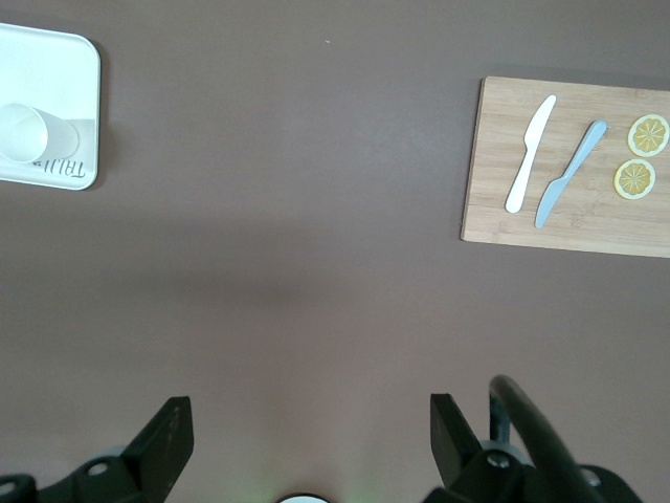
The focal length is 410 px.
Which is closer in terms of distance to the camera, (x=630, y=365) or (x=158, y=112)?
(x=158, y=112)

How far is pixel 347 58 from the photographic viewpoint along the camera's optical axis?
580 millimetres

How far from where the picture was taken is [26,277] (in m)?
0.644

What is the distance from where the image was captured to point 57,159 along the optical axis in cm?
60.6

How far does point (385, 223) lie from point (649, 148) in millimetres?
400

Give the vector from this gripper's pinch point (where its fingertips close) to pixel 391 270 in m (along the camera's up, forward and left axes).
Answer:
(0.032, 0.473, -0.095)

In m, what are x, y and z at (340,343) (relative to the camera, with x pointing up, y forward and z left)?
(-0.146, 0.659, -0.005)

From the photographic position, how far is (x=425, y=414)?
68.2cm

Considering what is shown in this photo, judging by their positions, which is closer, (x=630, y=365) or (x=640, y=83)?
(x=640, y=83)

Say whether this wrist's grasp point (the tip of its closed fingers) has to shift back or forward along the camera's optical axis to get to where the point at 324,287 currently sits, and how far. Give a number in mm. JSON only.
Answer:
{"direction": "forward", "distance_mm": 479}

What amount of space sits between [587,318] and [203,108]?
0.681 metres

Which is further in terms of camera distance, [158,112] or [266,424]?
[266,424]

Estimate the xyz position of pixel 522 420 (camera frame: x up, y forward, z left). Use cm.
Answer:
(-4.3, 10.4, -4.8)

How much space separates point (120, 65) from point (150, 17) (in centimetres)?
8.1

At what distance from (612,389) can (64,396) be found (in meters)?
0.924

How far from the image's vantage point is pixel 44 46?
0.578 m

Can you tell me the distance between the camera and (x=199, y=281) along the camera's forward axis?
643 mm

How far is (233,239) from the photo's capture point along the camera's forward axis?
0.630 meters

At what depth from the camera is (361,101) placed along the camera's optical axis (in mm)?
591

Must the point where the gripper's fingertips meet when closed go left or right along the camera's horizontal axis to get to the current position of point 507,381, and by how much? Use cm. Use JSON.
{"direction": "right", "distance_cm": 6.1}

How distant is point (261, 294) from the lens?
64.6cm

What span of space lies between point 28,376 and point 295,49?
2.253ft

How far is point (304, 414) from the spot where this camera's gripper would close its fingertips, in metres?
0.564

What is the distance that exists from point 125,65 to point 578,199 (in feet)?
2.292

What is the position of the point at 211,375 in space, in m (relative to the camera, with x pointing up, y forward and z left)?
(-0.204, 0.672, 0.209)
